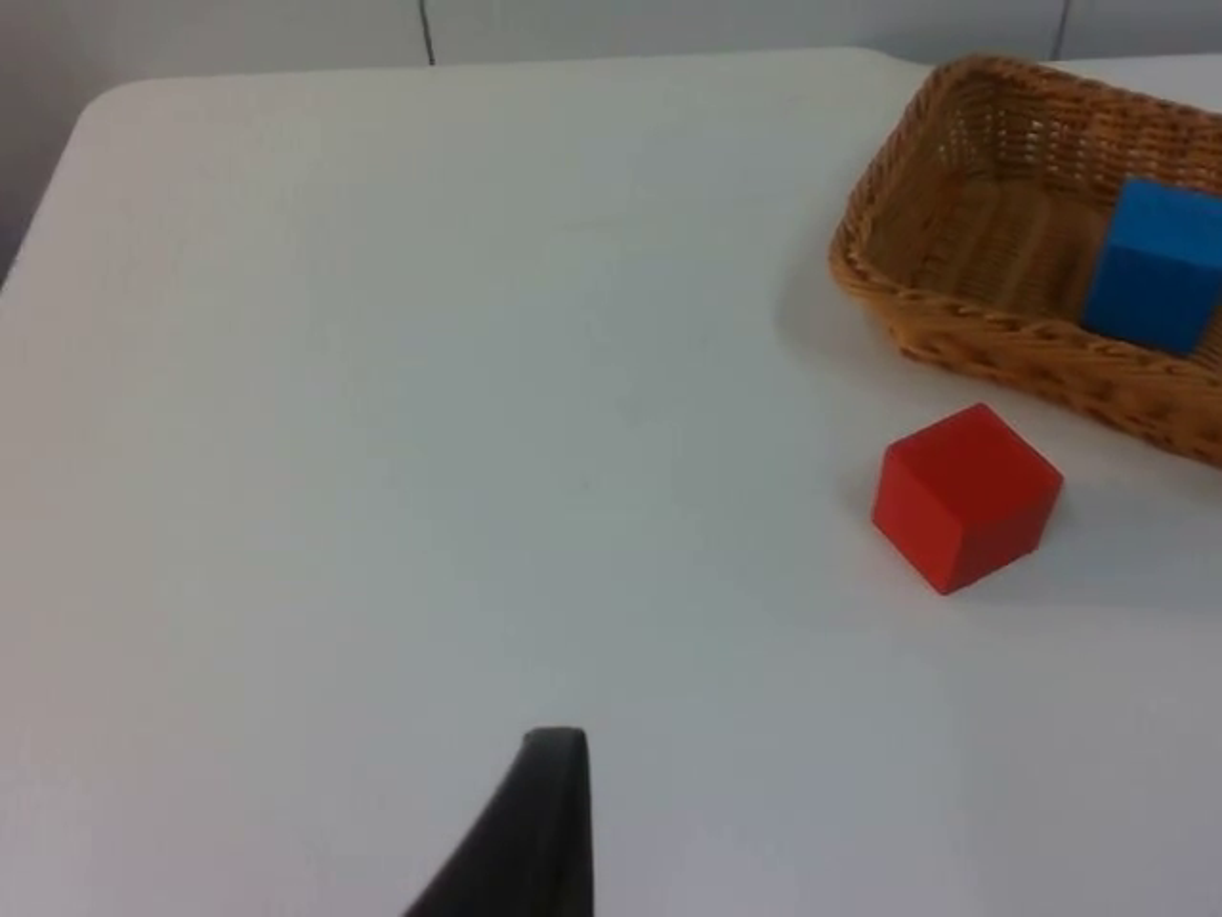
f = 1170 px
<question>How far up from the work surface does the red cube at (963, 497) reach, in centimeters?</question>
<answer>4.8 centimeters</answer>
